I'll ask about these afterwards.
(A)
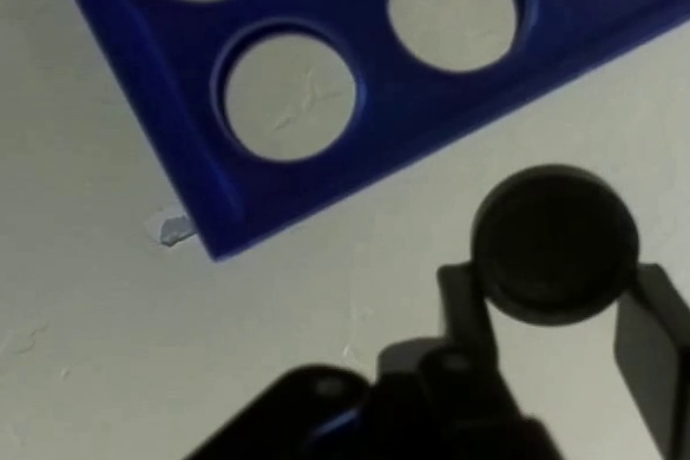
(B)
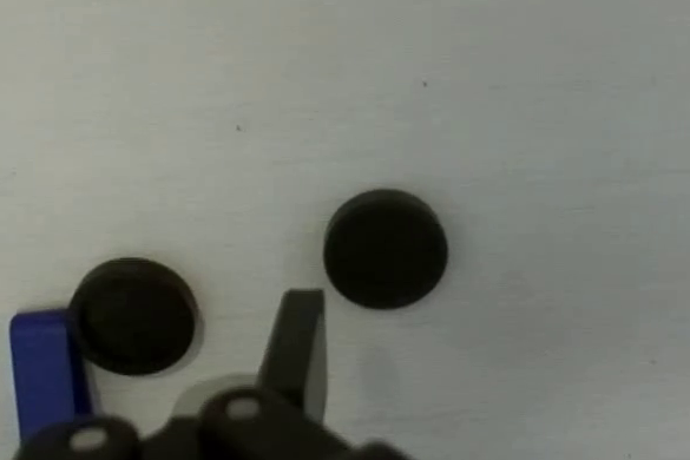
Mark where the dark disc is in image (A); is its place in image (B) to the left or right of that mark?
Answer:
left
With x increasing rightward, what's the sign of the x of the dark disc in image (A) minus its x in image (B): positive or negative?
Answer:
positive
